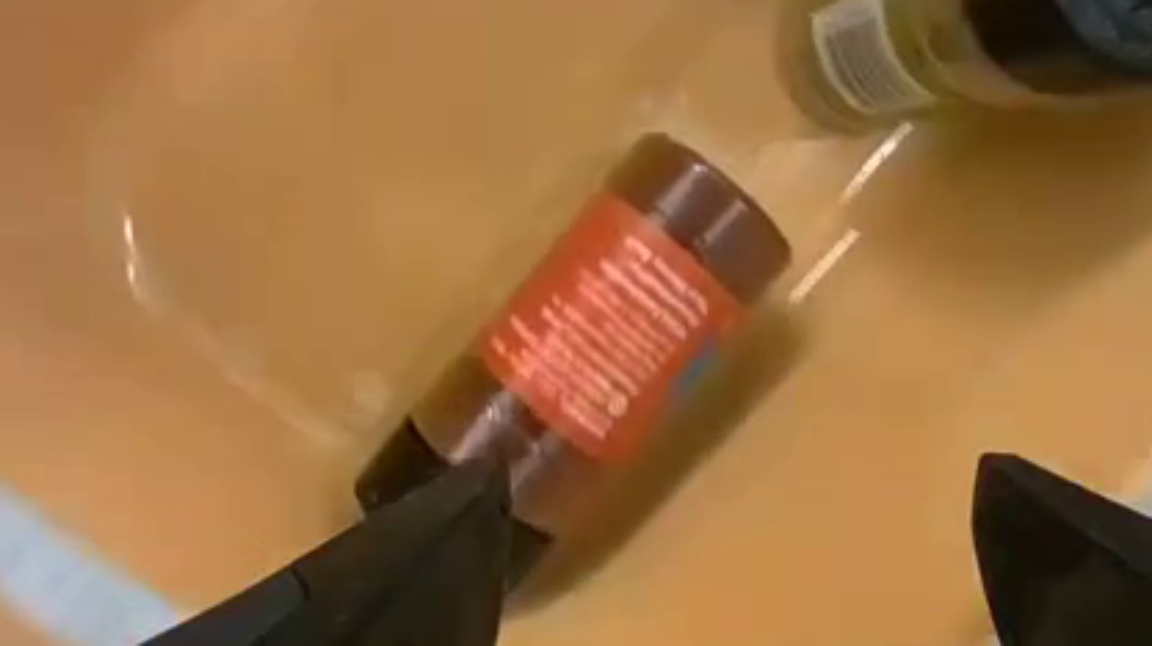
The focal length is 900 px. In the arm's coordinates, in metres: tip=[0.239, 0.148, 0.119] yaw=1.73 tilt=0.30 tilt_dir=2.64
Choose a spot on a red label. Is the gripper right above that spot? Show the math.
Red label: at (622, 307)
Going straight down, the gripper lands at: (649, 393)
Error right in the image: about -0.005 m
Error up in the image: about 0.018 m
Image right, in the arm's axes = (cos(yaw), sin(yaw)) = (cos(1.73), sin(1.73)) = (-0.159, 0.987)
Image up, in the arm's axes = (-sin(yaw), cos(yaw)) = (-0.987, -0.159)
Move = error right * image right + error up * image up = -0.005 * (-0.159, 0.987) + 0.018 * (-0.987, -0.159) = (-0.017, -0.008) m
Target = tip + move = (0.239, 0.148) + (-0.017, -0.008) = (0.222, 0.140) m
Distance to move = sqrt((-0.017)^2 + (-0.008)^2) = 0.019 m
Lined up (within 0.02 m)? 0.019 < 0.02, so yes
